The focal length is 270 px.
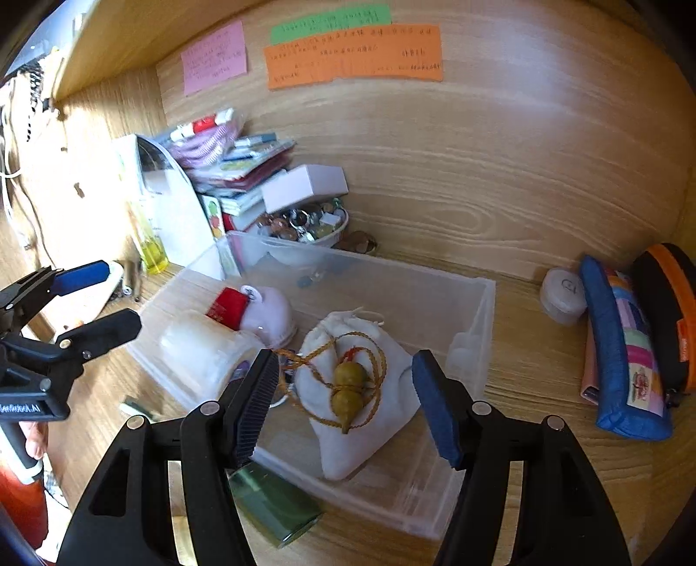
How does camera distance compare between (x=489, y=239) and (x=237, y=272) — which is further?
(x=237, y=272)

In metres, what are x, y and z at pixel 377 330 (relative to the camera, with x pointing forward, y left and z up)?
(0.178, -0.022, -0.028)

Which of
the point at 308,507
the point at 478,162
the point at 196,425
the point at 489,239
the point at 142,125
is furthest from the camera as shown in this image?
the point at 142,125

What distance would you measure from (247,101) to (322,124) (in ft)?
0.397

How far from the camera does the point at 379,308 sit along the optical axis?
0.764ft

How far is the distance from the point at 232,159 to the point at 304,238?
0.129m

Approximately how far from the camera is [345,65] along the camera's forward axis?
208mm

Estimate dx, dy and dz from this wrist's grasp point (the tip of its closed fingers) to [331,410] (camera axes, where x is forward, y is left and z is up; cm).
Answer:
(1.2, 0.8, -3.3)

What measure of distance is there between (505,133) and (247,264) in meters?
0.308

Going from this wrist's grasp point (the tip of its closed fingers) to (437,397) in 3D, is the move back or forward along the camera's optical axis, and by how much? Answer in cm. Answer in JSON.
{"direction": "back", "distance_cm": 4.7}

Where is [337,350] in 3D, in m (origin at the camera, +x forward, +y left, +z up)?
(0.166, 0.004, -0.039)

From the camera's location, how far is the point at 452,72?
174 mm

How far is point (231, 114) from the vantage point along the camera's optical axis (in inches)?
10.06

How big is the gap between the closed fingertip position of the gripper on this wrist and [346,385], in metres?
0.020

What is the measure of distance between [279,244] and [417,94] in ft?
0.669

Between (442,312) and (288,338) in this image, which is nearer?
(442,312)

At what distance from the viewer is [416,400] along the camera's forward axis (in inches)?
6.80

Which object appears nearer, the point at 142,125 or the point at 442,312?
the point at 442,312

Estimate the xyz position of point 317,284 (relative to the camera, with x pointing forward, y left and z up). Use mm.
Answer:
(290, 29, 5)

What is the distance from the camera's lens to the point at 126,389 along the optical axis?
0.650ft

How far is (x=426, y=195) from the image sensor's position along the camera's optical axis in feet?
0.897

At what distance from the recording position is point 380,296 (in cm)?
22.2

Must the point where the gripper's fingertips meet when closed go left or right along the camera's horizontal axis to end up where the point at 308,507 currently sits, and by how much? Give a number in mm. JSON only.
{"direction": "left", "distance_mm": 21}

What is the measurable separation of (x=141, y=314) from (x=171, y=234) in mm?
185

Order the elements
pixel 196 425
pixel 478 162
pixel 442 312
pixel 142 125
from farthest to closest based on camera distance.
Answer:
pixel 142 125 → pixel 478 162 → pixel 442 312 → pixel 196 425

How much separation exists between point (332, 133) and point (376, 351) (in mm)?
245

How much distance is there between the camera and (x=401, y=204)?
29.3 cm
